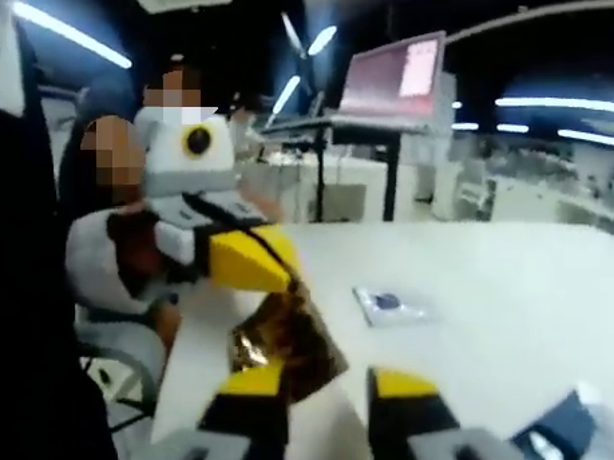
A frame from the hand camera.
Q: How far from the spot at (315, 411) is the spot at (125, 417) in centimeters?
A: 24.7
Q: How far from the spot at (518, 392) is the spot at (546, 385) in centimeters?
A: 2.6
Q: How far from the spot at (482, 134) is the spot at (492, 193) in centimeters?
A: 217.9
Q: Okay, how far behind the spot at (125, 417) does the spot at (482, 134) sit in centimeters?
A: 384.1
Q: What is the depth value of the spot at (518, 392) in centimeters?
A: 10.9
